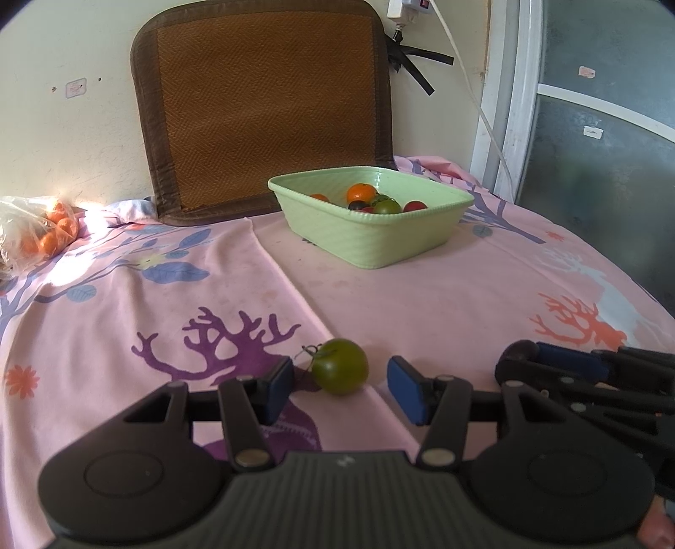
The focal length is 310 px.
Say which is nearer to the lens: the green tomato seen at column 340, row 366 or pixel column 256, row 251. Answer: the green tomato seen at column 340, row 366
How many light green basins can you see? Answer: Just one
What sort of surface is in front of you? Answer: It is a surface covered with a pink cloth printed with deer, branches and leaves.
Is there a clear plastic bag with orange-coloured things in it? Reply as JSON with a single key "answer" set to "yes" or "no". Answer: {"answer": "yes"}
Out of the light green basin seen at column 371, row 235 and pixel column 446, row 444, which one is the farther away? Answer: the light green basin seen at column 371, row 235
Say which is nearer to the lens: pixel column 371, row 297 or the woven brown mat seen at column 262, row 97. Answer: pixel column 371, row 297
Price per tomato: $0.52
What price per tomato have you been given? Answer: $0.52 per tomato
